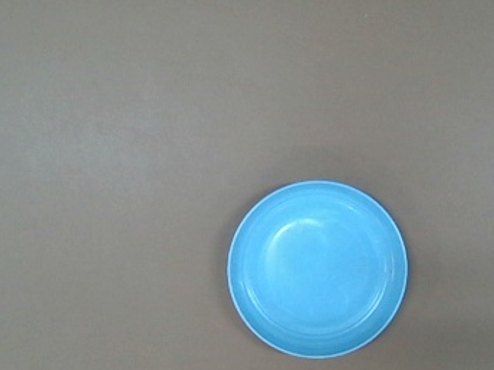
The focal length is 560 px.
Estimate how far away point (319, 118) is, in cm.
62.6
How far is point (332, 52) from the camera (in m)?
0.620
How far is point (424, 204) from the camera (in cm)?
63.7
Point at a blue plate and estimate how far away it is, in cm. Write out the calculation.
Position in the image: (316, 255)
Endpoints: (229, 269), (407, 269)
Span in pixels = 407 - 229 = 178 px
Actual span ≈ 19.8 cm
Depth = focal length × actual span / span in pixels = 560 × 19.8 / 178 = 62.3 cm
